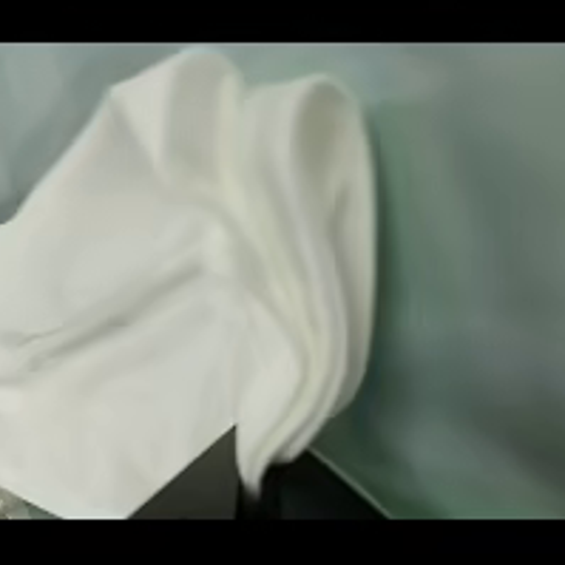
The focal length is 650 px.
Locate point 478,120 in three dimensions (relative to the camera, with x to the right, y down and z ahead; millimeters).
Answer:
(33, -27, 113)

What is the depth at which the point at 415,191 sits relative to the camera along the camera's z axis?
12.7cm

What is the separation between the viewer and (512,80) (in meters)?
0.107

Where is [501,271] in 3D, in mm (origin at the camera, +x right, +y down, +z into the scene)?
(40, -2, 121)

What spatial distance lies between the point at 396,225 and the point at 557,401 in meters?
0.045

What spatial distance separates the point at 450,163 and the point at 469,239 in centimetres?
1.5

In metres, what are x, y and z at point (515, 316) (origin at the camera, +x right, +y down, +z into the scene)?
(0.043, 0.006, 0.122)

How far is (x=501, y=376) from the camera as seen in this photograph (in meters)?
0.129

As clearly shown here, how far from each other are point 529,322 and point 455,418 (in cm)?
3.2

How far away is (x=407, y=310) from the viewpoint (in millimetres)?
140

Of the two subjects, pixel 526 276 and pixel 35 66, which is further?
pixel 35 66

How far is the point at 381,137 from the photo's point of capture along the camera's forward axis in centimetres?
12.8

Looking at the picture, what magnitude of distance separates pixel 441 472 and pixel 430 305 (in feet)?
0.141

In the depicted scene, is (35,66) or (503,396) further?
(35,66)

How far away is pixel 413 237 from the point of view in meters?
0.132

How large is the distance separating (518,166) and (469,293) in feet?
0.088

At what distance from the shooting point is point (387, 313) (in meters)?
0.144

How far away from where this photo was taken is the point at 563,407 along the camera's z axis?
12.2 centimetres

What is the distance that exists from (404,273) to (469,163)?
0.028m

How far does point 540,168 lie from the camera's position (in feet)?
0.356
